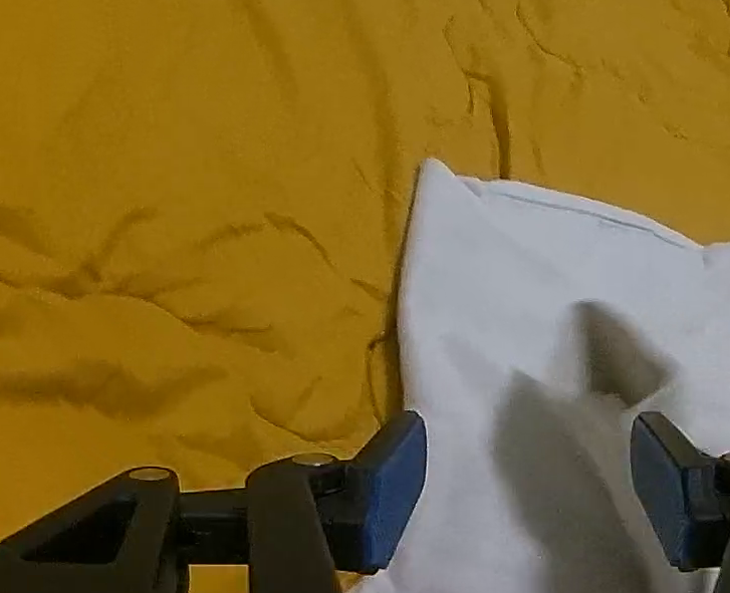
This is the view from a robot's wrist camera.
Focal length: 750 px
What distance is the spot at [86, 422] from the camera at? Give it in inches. Tell me briefly.
Answer:
I'd estimate 8.3 inches.
Of the spot at [180, 249] and the spot at [476, 55], which has the smaller depth? Tell me briefly.
Answer:
It looks like the spot at [180, 249] is nearer.
Give the 3D distance separating the spot at [717, 267] and the spot at [433, 143]. Give it in inches. Tell me briefly.
Answer:
It comes to 7.0 inches.
The spot at [572, 269] — depth? Give it in inches. Tell me briefly.
Answer:
13.4 inches or so.
